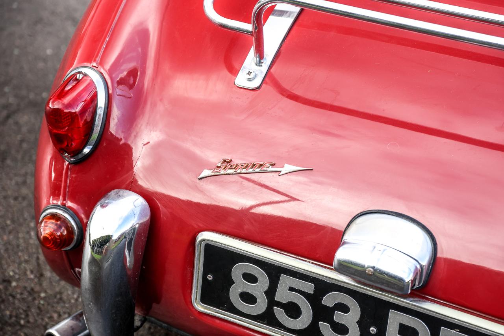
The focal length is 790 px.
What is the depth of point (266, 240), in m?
1.126
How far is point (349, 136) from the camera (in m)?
1.121
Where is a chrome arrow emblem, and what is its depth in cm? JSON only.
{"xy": [248, 168], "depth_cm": 113.8}
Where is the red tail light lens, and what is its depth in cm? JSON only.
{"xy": [71, 114], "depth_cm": 119.3}
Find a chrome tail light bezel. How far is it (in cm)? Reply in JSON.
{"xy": [98, 112], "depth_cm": 122.1}
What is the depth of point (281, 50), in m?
1.210
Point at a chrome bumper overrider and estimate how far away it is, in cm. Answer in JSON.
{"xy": [113, 262], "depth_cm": 117.2}
